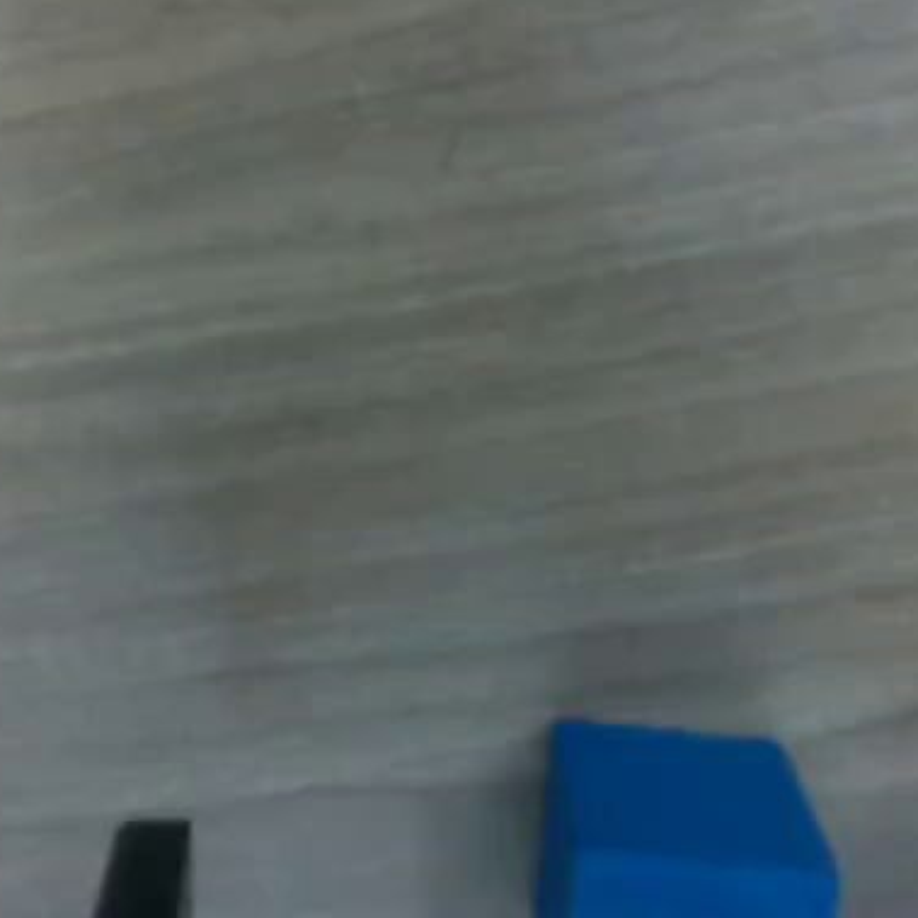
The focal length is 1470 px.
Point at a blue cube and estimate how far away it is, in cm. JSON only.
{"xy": [669, 822], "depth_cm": 14.8}
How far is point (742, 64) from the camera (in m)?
0.148
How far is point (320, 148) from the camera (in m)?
0.155
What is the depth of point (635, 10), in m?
0.148
